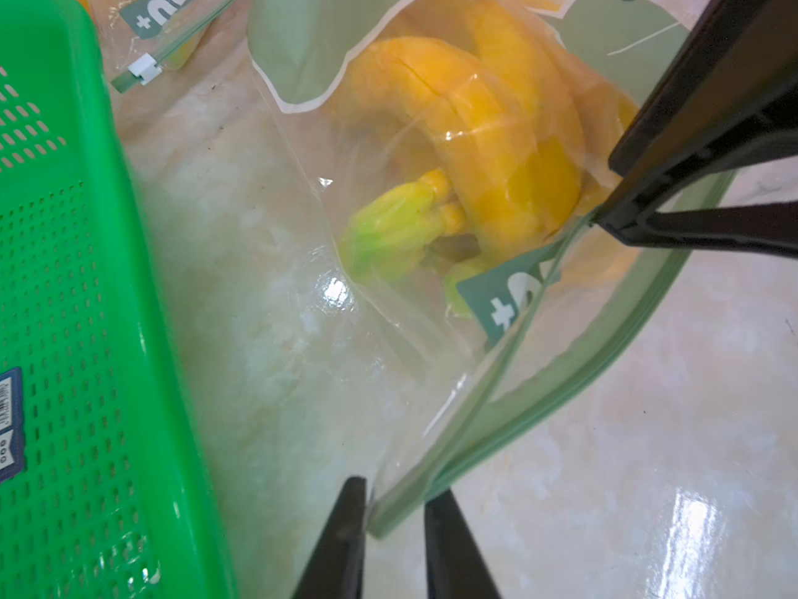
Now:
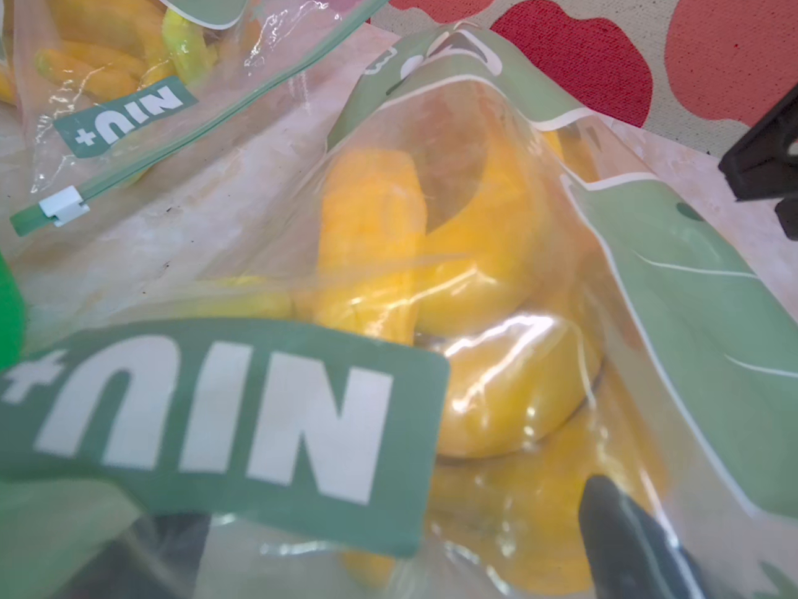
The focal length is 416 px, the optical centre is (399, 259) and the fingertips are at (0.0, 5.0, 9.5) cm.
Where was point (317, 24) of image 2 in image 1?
out of view
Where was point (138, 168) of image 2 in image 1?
[189, 36]
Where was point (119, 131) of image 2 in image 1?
[166, 14]
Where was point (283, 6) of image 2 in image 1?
out of view
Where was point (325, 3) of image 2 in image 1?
out of view
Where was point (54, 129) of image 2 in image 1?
[121, 18]
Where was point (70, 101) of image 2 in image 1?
out of view
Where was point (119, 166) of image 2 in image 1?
[174, 37]
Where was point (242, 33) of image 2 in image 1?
out of view
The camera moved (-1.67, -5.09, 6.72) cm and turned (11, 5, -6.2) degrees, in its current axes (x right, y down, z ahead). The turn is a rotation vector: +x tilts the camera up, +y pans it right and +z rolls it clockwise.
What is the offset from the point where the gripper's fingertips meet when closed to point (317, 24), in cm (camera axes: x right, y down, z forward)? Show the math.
Same point in image 1: out of view, so can't triangulate
Depth by eye ≈ 24.5 cm
Right of the camera ≈ -4.8 cm
Down from the camera ≈ -13.0 cm
From the fingertips = (right, down, depth) - fingertips = (-4.8, -13.0, 24.5) - (0.0, 5.0, 9.5) = (-4.8, -18.0, 15.0) cm
If I closed now, would that point be between the fingertips? no
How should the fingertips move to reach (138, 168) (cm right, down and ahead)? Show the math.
Same point in image 1: (189, 36)
Lens distortion: small, but non-square pixels can throw off triangulation
Depth by eye ≈ 18.6 cm
Right of the camera ≈ -11.7 cm
Down from the camera ≈ -3.8 cm
From the fingertips = (right, down, depth) - fingertips = (-11.7, -3.8, 18.6) - (0.0, 5.0, 9.5) = (-11.7, -8.8, 9.1) cm
If I closed now, would that point be between the fingertips? no
